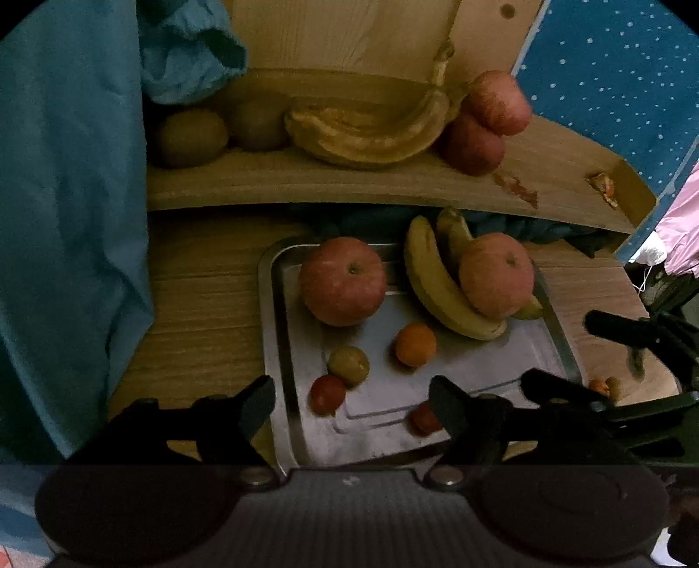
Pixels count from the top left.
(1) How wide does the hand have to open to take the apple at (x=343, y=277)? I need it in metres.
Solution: Looks like 0.062 m.
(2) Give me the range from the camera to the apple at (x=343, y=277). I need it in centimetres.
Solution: That's 21.5 cm.
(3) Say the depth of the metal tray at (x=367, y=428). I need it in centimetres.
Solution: 22.2 cm or so.
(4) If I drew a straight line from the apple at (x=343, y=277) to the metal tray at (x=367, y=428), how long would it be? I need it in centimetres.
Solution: Best guess: 11.0 cm.
